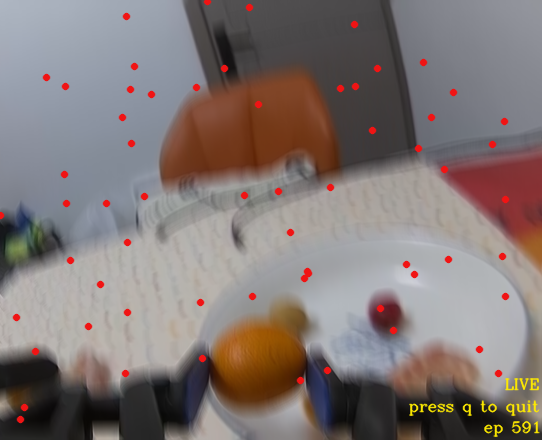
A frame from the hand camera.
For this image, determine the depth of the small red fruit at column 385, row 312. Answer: approx. 23.9 centimetres
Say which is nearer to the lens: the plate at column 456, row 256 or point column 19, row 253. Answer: the plate at column 456, row 256
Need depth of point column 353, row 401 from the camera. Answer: approx. 9.1 centimetres
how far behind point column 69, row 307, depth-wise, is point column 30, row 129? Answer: approx. 121.5 centimetres
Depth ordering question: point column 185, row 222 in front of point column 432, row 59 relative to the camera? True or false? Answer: true
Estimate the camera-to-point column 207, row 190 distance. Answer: approx. 90.1 centimetres
